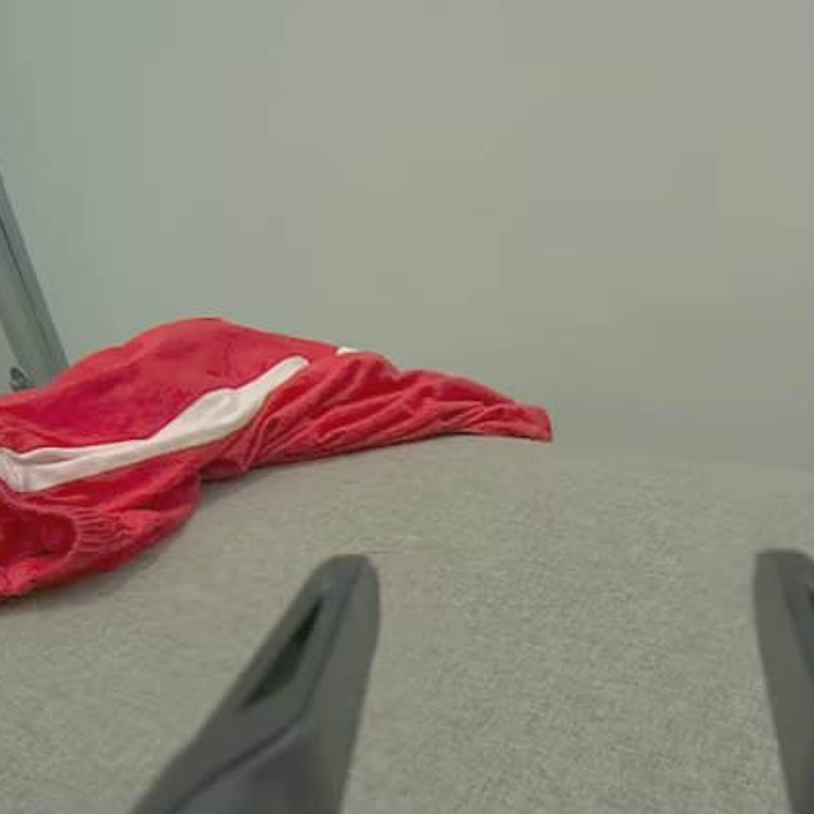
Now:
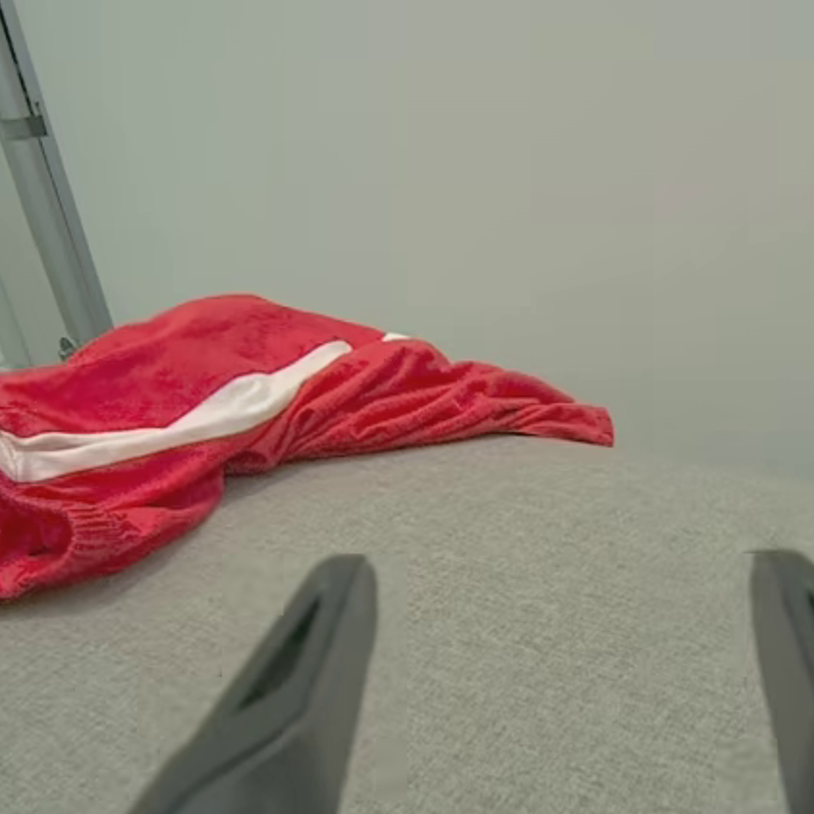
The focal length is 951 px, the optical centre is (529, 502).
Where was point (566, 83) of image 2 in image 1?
[492, 112]
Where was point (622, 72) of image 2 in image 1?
[543, 100]
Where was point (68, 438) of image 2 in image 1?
[61, 452]
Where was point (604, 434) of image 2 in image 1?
[543, 431]
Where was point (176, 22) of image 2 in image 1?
[118, 61]
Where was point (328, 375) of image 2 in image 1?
[290, 387]
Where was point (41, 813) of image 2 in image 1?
[75, 763]
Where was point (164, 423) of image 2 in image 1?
[146, 435]
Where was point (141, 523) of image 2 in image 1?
[134, 523]
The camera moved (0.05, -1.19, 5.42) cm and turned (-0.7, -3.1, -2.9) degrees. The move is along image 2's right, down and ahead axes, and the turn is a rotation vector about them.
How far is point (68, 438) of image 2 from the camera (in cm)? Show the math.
In image 1: (61, 452)
Lens distortion: small
Without the rotation = (61, 452) rotated by (0.7, 3.1, 2.9) degrees = (126, 420)
Shift in x = 126 - 68 = 58 px
Pixels from centre = 126 - 529 = -403 px
Depth = (focal length * move right - pixels from centre * move ahead) / shift = (951 * 0.05 - (-403) * 5.42) / 58 = (47.55 - (-2184.26)) / 58 = 2231.81 / 58 = 38.5 cm
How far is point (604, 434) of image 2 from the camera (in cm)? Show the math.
In image 1: (543, 431)
Lens distortion: small
Without the rotation = (543, 431) rotated by (0.7, 3.1, 2.9) degrees = (598, 421)
Shift in y = 421 - 434 = -13 px
Pixels from centre = 421 - 502 = -81 px
Depth = (focal length * move down - pixels from centre * move ahead) / shift = (951 * (-1.19) - (-81) * 5.42) / (-13) = (-1131.69 - (-439.02)) / (-13) = -692.67 / (-13) = 53.3 cm
